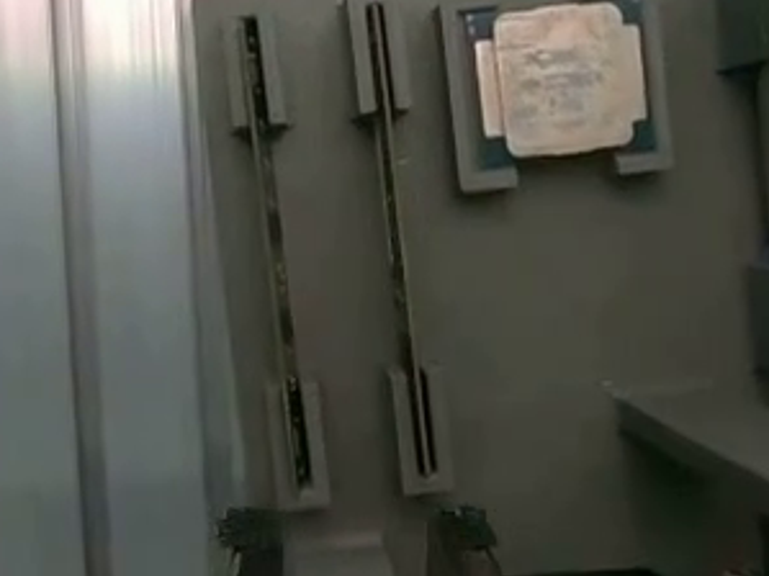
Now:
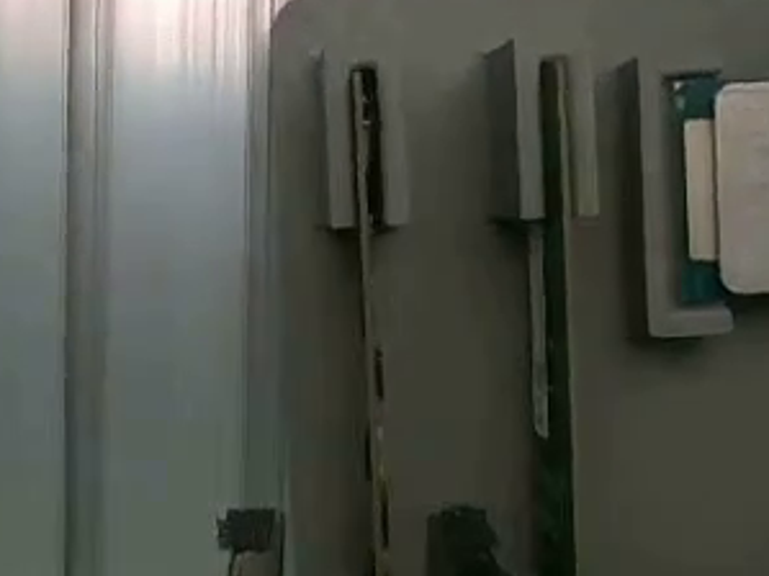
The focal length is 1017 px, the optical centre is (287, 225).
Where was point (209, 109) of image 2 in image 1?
[152, 61]
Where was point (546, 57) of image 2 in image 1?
[369, 2]
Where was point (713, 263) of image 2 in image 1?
[501, 138]
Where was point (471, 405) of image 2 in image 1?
[347, 251]
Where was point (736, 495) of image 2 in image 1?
[539, 302]
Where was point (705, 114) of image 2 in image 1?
[488, 35]
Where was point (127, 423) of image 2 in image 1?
[110, 284]
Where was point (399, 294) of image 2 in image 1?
[291, 178]
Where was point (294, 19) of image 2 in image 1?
out of view
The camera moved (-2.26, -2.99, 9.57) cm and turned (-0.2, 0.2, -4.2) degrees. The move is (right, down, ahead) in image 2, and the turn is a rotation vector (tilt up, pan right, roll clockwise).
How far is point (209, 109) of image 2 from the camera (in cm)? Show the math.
Same point in image 1: (152, 61)
Lens distortion: small
Corrected for the turn = (152, 61) rotated by (0.2, -0.2, 4.2) degrees = (161, 48)
Disparity in y = 48 − 109 = -61 px
Pixels from centre = 48 − 225 = -177 px
Depth = (focal length × move down − pixels from centre × move ahead) ÷ disparity = (1017 × (-2.99) − (-177) × 9.57) ÷ (-61) = (-3040.83 − (-1693.89)) ÷ (-61) = -1346.94 ÷ (-61) = 22.1 cm
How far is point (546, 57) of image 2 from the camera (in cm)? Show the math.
Same point in image 1: (369, 2)
Lens distortion: small
Corrected for the turn = (369, 2) rotated by (0.2, -0.2, 4.2) degrees = (382, 5)
Disparity in x = 382 − 546 = -164 px
Pixels from centre = 382 − 287 = 95 px
Depth = (focal length × move right − pixels from centre × move ahead) ÷ disparity = (1017 × (-2.26) − 95 × 9.57) ÷ (-164) = (-2298.42 − 909.15) ÷ (-164) = -3207.57 ÷ (-164) = 19.6 cm
